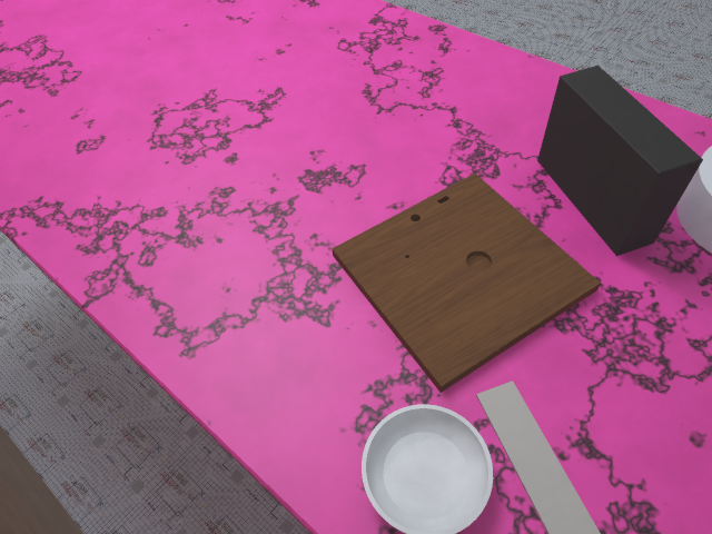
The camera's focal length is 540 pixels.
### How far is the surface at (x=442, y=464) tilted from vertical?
90°

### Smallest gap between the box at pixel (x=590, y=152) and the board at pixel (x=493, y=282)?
4 centimeters

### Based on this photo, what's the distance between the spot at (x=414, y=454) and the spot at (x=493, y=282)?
16 centimeters

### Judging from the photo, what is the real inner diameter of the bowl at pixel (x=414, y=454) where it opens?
8 centimeters

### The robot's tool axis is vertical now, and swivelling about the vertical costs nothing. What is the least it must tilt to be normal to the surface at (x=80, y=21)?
0°

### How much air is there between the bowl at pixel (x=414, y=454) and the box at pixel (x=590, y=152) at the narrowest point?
22 centimeters

